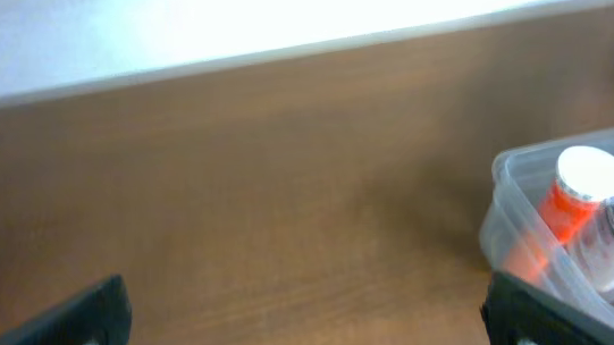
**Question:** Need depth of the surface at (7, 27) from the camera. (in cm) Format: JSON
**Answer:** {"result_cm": 49.6}

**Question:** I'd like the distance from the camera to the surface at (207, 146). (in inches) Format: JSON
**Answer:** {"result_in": 18.3}

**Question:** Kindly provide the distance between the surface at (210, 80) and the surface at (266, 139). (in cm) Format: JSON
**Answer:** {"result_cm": 17.4}

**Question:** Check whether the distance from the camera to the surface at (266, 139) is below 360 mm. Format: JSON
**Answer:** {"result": false}

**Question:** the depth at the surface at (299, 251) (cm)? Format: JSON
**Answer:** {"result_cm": 35.3}

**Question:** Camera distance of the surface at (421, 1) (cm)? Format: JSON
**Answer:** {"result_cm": 56.6}

